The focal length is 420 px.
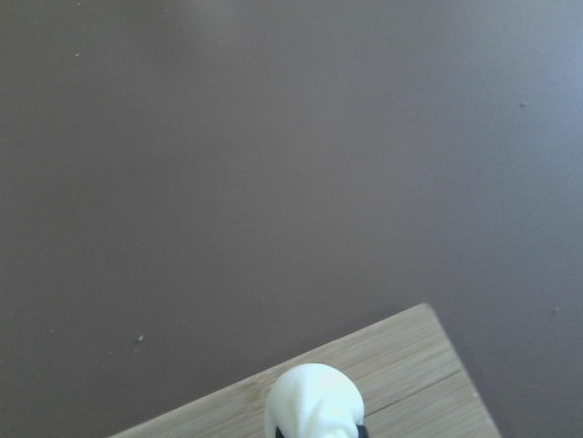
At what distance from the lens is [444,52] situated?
31.6 centimetres

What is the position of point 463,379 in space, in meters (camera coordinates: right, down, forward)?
(0.075, 0.069, 0.187)

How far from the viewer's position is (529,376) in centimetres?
20.7

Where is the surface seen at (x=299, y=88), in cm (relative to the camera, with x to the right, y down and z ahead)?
(0.5, -9.3, 29.5)

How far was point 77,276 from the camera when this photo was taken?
226mm

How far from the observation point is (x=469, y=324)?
0.219m

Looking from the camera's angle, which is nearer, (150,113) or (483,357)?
(483,357)

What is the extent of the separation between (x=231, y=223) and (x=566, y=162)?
8.53 inches

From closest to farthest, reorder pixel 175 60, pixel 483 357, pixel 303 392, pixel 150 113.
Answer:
1. pixel 303 392
2. pixel 483 357
3. pixel 150 113
4. pixel 175 60

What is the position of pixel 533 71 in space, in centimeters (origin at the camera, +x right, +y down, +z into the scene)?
(17.7, -11.0, 31.0)

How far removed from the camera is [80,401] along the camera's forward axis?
7.76 inches

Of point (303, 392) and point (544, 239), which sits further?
point (544, 239)

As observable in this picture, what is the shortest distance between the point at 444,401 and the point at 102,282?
17.7cm

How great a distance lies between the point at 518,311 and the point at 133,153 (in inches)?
9.45

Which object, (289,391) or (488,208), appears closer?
(289,391)

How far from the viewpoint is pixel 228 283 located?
227mm

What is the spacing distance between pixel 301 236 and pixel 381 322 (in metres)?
0.067

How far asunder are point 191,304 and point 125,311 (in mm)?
34

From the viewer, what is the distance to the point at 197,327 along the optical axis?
215 millimetres

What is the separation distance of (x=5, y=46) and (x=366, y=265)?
0.995 feet

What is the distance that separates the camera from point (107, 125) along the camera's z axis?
275 millimetres

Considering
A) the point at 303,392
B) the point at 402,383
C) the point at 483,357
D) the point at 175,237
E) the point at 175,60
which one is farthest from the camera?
the point at 175,60

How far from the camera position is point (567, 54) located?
1.051 feet
